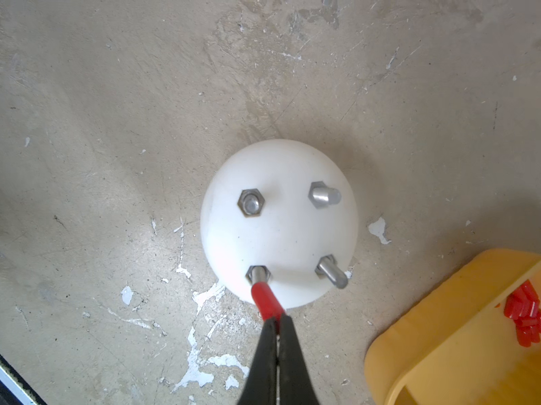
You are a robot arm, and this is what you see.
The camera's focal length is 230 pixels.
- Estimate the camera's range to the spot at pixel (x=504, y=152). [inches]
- 10.3 inches
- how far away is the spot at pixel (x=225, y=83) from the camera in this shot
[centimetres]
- 22.8 centimetres
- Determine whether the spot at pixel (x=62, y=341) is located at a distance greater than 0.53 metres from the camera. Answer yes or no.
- no
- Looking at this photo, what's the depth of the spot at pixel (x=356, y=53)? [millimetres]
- 238 millimetres
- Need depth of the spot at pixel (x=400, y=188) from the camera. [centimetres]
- 25.2 centimetres
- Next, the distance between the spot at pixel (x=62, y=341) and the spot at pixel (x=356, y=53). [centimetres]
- 40.8 centimetres
